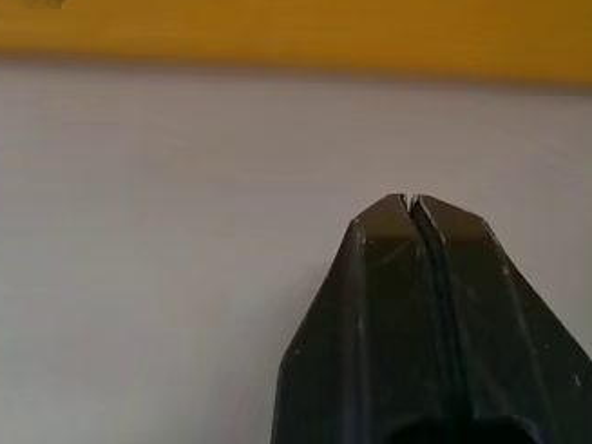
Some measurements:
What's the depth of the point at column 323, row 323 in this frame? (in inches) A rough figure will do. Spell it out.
Three inches

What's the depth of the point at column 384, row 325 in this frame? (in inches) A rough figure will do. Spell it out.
Three inches

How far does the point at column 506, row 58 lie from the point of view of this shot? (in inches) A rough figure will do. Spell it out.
Five inches

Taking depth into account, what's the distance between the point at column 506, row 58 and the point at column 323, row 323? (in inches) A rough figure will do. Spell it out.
Three inches

